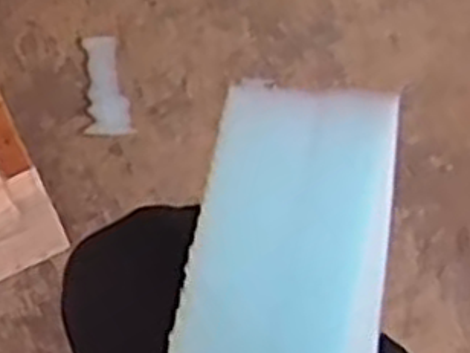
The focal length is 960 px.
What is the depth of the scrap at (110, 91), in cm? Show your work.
Endpoints: (105, 35), (109, 136)
Physical size ≈ 9.1 cm
Size in pixels = √((109 - 105)² + (136 - 35)²) = 101 px
Distance from the camera = focal length · physical size / size in pixels = 960 · 9.1 / 101 = 86.5 cm
